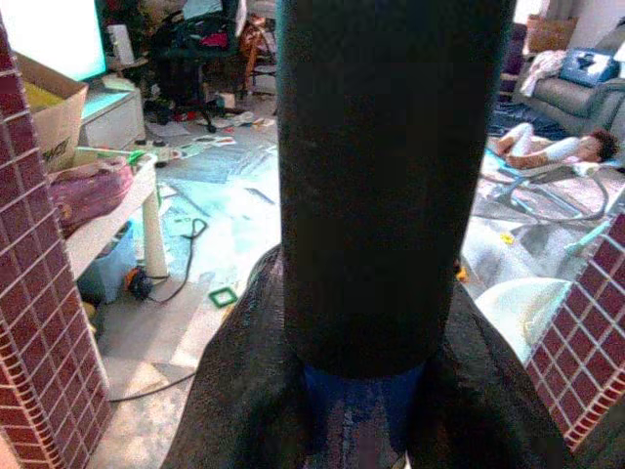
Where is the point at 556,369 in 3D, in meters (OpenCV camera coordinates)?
(0.436, 0.249, 0.711)

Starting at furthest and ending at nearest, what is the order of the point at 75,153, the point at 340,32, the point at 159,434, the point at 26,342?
the point at 75,153 > the point at 159,434 > the point at 26,342 > the point at 340,32

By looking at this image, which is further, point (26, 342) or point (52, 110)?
point (52, 110)

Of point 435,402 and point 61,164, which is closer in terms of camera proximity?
point 435,402

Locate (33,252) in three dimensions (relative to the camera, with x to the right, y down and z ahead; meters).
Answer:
(-0.393, 0.030, 0.557)

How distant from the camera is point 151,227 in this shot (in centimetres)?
112.2

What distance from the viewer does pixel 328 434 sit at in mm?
65

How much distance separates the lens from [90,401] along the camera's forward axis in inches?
30.17

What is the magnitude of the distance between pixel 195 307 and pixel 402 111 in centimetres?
117.2

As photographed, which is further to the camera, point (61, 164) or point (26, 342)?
point (61, 164)

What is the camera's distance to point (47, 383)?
0.618 metres

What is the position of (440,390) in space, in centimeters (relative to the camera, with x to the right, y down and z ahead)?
(1.9, 2.4, 6.0)

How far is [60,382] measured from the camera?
653mm

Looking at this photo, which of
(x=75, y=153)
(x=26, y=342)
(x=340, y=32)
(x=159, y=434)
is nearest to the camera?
(x=340, y=32)

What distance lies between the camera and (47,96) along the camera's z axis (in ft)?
3.106

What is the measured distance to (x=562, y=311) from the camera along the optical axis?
27.93 inches

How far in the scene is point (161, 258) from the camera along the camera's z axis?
118.2 centimetres

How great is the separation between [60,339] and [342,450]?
72.4cm

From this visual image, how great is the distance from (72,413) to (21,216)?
0.385 meters

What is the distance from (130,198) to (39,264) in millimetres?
383

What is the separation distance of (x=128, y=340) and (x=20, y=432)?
0.420 m

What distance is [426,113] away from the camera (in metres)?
0.061

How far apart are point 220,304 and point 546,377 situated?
83.0cm
